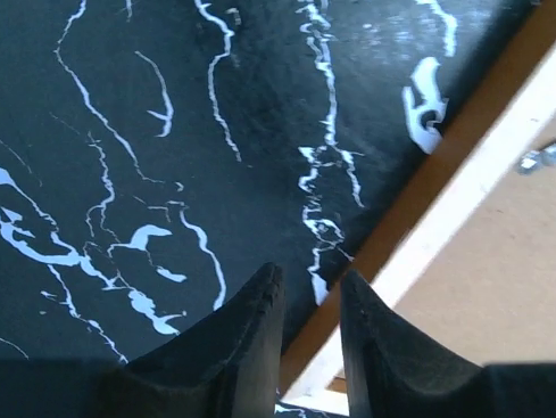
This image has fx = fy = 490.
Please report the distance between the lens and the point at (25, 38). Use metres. 0.141 m
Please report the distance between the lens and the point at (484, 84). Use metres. 0.154 m
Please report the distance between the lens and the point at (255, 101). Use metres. 0.156 m
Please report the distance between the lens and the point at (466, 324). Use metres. 0.220 m
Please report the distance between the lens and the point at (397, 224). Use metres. 0.176 m
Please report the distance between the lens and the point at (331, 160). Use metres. 0.170 m
